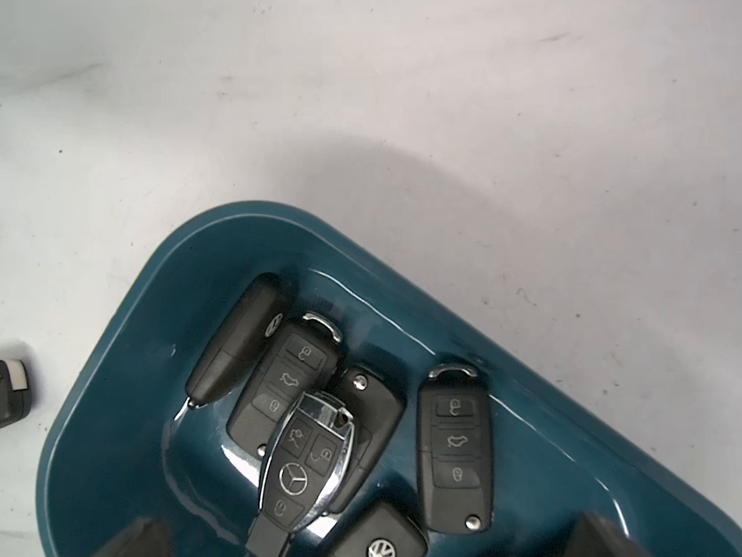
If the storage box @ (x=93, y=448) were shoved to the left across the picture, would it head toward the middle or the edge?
the edge
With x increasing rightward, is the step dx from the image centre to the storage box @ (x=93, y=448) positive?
no
